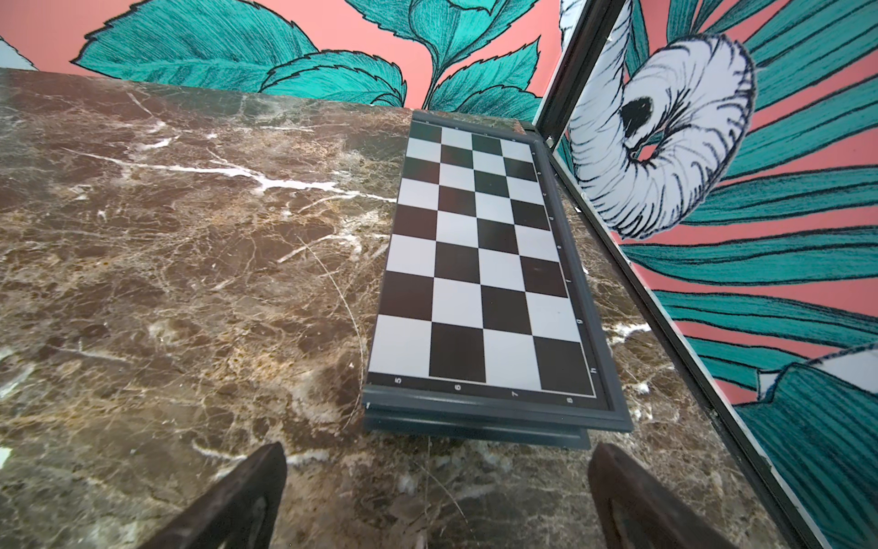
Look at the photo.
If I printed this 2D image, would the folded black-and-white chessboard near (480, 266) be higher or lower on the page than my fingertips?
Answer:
The folded black-and-white chessboard near (480, 266) is higher in the 2D image.
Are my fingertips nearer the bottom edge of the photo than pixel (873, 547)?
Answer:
No.
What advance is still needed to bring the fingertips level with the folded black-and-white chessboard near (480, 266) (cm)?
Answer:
10.9 centimeters along the approach axis.
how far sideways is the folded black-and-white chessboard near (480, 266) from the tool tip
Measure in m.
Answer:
Something like 0.029 meters to the right.
